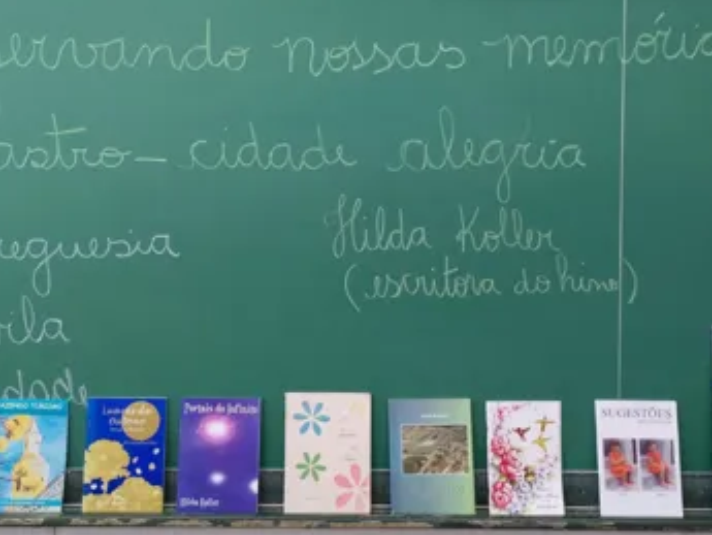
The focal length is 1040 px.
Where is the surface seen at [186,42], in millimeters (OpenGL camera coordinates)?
(-377, 502, -2299)

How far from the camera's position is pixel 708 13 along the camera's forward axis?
7.54 feet

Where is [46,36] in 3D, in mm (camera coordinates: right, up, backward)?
(-692, 517, -2295)

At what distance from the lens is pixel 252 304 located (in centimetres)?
232

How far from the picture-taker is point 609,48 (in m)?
2.30

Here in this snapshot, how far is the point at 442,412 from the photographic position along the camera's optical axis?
231 centimetres

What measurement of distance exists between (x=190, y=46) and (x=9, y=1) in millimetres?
418

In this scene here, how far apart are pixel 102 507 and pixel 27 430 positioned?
0.77 ft

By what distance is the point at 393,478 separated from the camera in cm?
230

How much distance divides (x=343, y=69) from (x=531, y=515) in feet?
3.45

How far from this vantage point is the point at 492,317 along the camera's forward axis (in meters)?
2.32

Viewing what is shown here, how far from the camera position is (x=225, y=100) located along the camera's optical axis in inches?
90.8

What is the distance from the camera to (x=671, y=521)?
7.45 feet

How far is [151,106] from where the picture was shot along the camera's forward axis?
90.9 inches

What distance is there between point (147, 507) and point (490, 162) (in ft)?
3.49

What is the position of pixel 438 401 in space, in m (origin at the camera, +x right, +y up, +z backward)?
(0.18, -0.29, -2.32)

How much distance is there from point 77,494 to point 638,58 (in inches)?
61.8

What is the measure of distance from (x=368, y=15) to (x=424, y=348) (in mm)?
747
